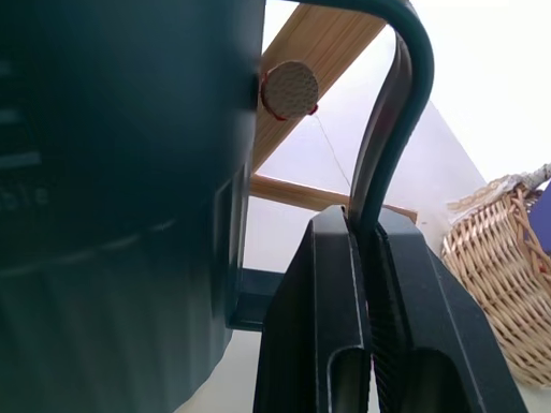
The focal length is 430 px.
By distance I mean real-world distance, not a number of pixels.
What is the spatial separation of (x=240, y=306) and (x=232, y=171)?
4.1 centimetres

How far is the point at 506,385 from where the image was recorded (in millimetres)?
57

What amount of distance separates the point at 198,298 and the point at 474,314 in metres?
0.05

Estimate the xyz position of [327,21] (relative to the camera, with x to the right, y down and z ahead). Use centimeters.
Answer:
(1.4, -4.9, 10.9)

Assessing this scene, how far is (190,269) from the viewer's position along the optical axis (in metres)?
0.08

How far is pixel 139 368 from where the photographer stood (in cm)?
9.2

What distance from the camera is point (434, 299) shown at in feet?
0.21

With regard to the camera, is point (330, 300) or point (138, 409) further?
point (138, 409)

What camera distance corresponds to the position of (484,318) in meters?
0.07

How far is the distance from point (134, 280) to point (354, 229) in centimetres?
4.0

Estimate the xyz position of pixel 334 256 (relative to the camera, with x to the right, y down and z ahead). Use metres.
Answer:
(0.010, 0.008, 0.071)

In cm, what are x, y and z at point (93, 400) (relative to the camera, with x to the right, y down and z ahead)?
(-3.7, 4.0, 9.0)

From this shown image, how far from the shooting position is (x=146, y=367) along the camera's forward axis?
0.09 m

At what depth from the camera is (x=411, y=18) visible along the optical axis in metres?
0.06

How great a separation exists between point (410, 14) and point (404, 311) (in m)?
0.04

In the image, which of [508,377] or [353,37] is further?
[353,37]

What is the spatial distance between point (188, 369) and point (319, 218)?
0.05m

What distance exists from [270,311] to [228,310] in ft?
0.12

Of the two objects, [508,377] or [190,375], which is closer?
[508,377]

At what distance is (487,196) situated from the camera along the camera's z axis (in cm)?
39.2

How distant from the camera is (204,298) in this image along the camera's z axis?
8.9 centimetres
